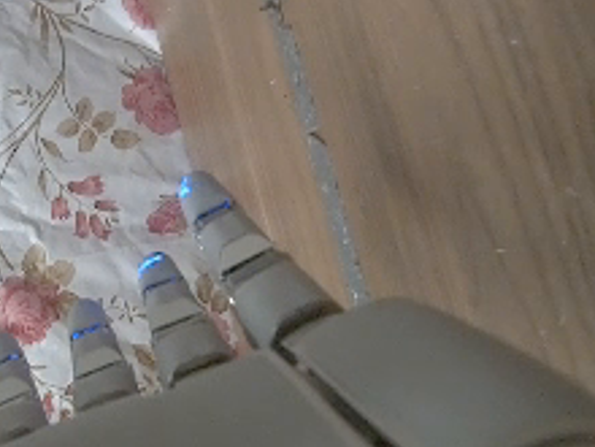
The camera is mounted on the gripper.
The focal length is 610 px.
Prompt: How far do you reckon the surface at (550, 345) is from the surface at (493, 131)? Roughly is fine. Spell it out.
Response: five centimetres

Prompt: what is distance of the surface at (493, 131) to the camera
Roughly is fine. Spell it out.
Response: eighteen centimetres

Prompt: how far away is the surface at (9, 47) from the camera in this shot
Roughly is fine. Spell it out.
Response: forty-eight centimetres

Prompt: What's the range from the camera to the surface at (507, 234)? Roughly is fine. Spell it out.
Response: nineteen centimetres

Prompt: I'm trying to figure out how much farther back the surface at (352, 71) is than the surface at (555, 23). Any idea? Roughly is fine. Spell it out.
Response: eight centimetres

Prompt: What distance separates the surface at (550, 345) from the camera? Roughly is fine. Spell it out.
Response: eighteen centimetres

